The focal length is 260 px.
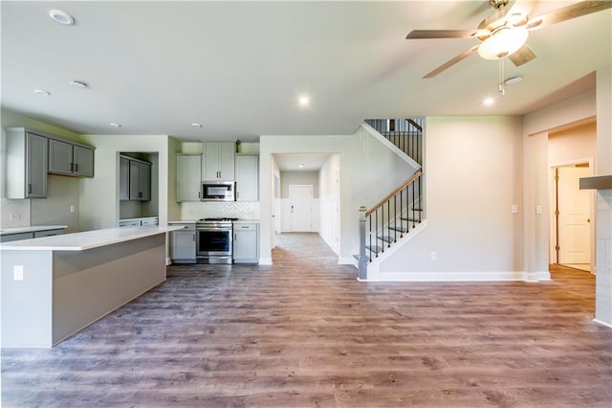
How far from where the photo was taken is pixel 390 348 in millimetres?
2230

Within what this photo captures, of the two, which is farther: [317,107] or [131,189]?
[131,189]

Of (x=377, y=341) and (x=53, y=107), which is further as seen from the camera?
(x=53, y=107)

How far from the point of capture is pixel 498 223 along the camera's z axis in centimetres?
417

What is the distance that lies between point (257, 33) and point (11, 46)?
2127mm

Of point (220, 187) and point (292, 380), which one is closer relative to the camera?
point (292, 380)

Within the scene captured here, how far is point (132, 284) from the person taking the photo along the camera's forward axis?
3.33 m

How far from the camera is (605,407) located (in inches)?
62.8

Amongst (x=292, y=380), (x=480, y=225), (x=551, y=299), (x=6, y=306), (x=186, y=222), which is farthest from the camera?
(x=186, y=222)

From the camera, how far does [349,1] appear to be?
1.77 meters

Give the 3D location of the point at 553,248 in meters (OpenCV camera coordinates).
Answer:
(4.98, 0.90, 5.25)

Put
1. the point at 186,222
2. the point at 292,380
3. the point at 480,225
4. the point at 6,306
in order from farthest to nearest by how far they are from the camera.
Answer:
the point at 186,222
the point at 480,225
the point at 6,306
the point at 292,380

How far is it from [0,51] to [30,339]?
2527 millimetres

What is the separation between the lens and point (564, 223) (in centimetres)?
519

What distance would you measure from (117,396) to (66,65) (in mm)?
2945

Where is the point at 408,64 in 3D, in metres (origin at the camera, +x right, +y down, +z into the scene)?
(1.01, -1.36, 2.55)

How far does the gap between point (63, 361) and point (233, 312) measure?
1.41m

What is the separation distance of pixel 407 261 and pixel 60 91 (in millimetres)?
5212

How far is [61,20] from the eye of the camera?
1921 mm

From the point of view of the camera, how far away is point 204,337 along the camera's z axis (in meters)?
2.40

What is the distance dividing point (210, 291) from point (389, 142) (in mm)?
4149

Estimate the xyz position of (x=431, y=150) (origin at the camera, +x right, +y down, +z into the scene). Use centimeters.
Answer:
(202, -85, 418)

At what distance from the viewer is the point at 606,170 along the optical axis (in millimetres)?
2689
